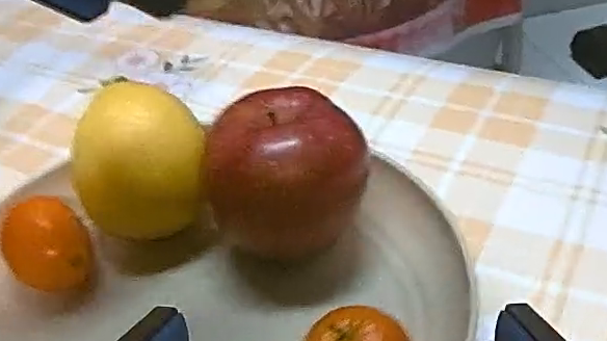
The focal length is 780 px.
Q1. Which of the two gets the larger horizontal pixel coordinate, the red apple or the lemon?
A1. the red apple

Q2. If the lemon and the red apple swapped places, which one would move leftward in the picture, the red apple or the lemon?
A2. the red apple

